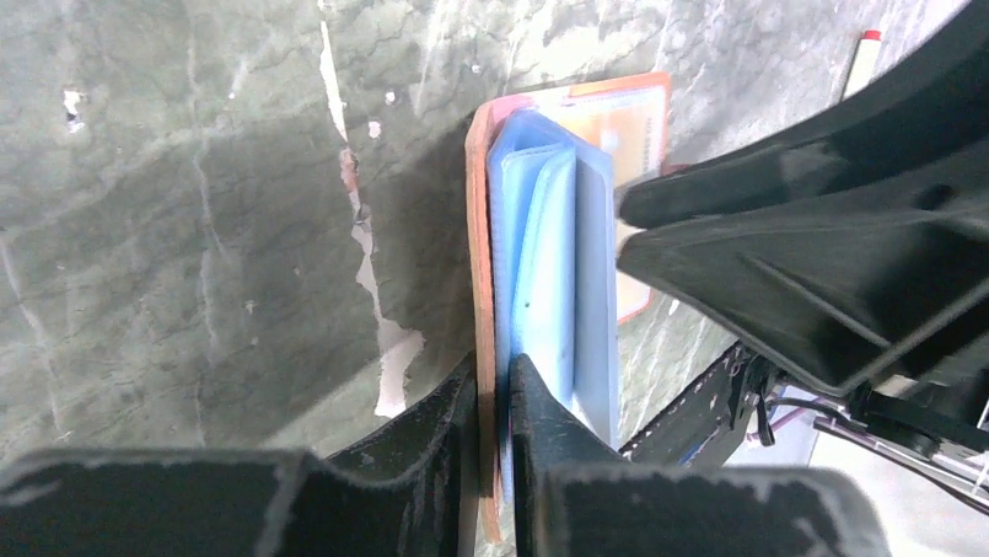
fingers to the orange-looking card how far 10.3 cm.
